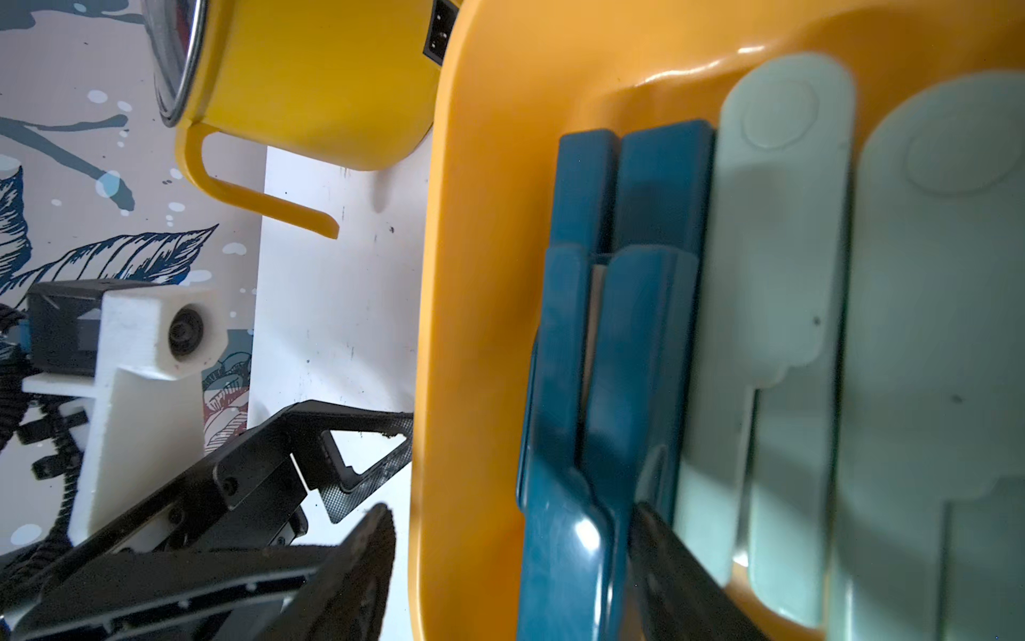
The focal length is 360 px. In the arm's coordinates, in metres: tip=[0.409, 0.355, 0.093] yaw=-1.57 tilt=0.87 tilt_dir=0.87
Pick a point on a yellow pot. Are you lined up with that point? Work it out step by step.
Yellow pot: pixel (315, 78)
Going straight down, the gripper lands at: (536, 507)
Error right in the image ≈ -0.122 m
Error up in the image ≈ 0.163 m
Image right, in the arm's axes = (cos(yaw), sin(yaw)) = (cos(-1.57), sin(-1.57)) = (0.001, -1.000)
Image up, in the arm's axes = (-sin(yaw), cos(yaw)) = (1.000, 0.001)
Move = error right · image right + error up · image up = -0.122 · (0.001, -1.000) + 0.163 · (1.000, 0.001) = (0.163, 0.122) m
New position = tip + move = (0.409, 0.355) + (0.163, 0.122) = (0.572, 0.477) m
Distance to move = √(0.163² + 0.122²) = 0.204 m
Lined up (within 0.02 m)? 0.204 ≥ 0.02, so no
